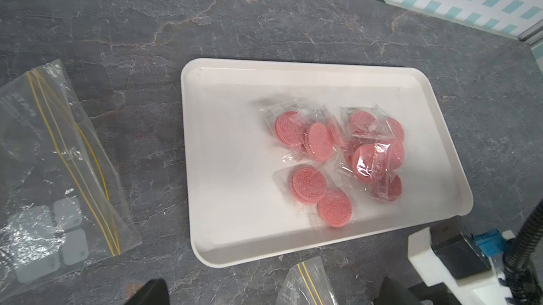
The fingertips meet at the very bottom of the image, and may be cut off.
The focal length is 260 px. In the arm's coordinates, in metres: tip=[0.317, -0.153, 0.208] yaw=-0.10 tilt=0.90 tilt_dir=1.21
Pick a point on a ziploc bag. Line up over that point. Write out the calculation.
Ziploc bag: at (12, 207)
Where the gripper would land: (211, 274)
Error right in the picture ≈ -0.183 m
Error up in the picture ≈ 0.055 m
Picture right, in the arm's axes = (cos(yaw), sin(yaw)) = (cos(-0.10), sin(-0.10)) = (0.995, -0.100)
Picture up, in the arm's axes = (-sin(yaw), cos(yaw)) = (0.100, 0.995)
Move = error right × picture right + error up × picture up = -0.183 × (0.995, -0.100) + 0.055 × (0.100, 0.995) = (-0.177, 0.073) m
Target = tip + move = (0.317, -0.153) + (-0.177, 0.073) = (0.140, -0.080) m
Length of the move = √((-0.177)² + 0.073²) = 0.191 m
Lined up before the move (within 0.02 m)? 0.191 ≥ 0.02, so no
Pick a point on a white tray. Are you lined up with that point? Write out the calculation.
White tray: at (247, 224)
Where the gripper would land: (211, 274)
Error right in the picture ≈ 0.035 m
Error up in the picture ≈ 0.047 m
Picture right, in the arm's axes = (cos(yaw), sin(yaw)) = (cos(-0.10), sin(-0.10)) = (0.995, -0.100)
Picture up, in the arm's axes = (-sin(yaw), cos(yaw)) = (0.100, 0.995)
Move = error right × picture right + error up × picture up = 0.035 × (0.995, -0.100) + 0.047 × (0.100, 0.995) = (0.040, 0.043) m
Target = tip + move = (0.317, -0.153) + (0.040, 0.043) = (0.357, -0.110) m
Length of the move = √(0.040² + 0.043²) = 0.059 m
Lined up (within 0.02 m)? 0.059 ≥ 0.02, so no
